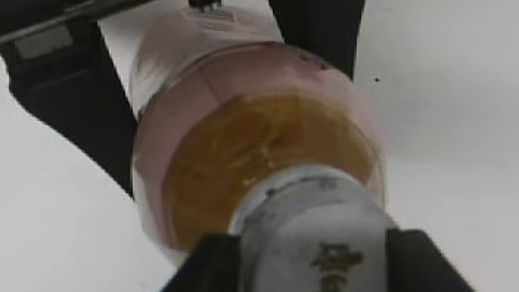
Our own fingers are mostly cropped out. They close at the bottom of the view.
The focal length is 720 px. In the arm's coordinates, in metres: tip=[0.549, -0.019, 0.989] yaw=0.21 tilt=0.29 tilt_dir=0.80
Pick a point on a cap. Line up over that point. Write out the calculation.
Cap: at (319, 282)
Where the gripper would land: (318, 288)
Gap right in the image ≈ -0.003 m
Gap up in the image ≈ 0.006 m
Image right, in the arm's axes = (cos(yaw), sin(yaw)) = (cos(0.21), sin(0.21)) = (0.978, 0.208)
Image up, in the arm's axes = (-sin(yaw), cos(yaw)) = (-0.208, 0.978)
Move = gap right · image right + gap up · image up = -0.003 · (0.978, 0.208) + 0.006 · (-0.208, 0.978) = (-0.004, 0.005) m
Target = tip + move = (0.549, -0.019) + (-0.004, 0.005) = (0.545, -0.014) m
Distance to move = √((-0.004)² + 0.005²) = 0.006 m
Lined up already (within 0.02 m)? 0.006 < 0.02, so yes
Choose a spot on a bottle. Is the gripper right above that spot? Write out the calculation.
Bottle: at (264, 142)
Where the gripper would land: (318, 288)
Gap right in the image ≈ -0.003 m
Gap up in the image ≈ 0.018 m
Image right, in the arm's axes = (cos(yaw), sin(yaw)) = (cos(0.21), sin(0.21)) = (0.978, 0.208)
Image up, in the arm's axes = (-sin(yaw), cos(yaw)) = (-0.208, 0.978)
Move = gap right · image right + gap up · image up = -0.003 · (0.978, 0.208) + 0.018 · (-0.208, 0.978) = (-0.007, 0.017) m
Target = tip + move = (0.549, -0.019) + (-0.007, 0.017) = (0.542, -0.002) m
Distance to move = √((-0.007)² + 0.017²) = 0.018 m
Lined up (within 0.02 m)? 0.018 < 0.02, so yes
